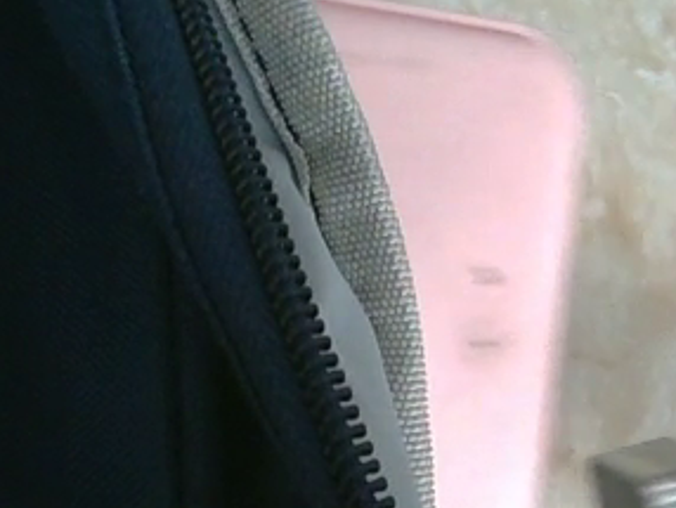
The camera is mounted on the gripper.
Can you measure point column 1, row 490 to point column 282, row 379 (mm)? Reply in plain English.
Estimated: 59 millimeters.
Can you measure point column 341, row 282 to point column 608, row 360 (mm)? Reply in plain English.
Estimated: 421 millimeters.
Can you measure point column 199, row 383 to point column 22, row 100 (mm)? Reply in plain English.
Estimated: 43 millimeters.
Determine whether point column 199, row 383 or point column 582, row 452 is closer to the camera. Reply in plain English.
It looks like point column 199, row 383 is nearer.
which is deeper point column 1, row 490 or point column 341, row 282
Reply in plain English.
point column 1, row 490
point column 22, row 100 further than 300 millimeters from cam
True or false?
False
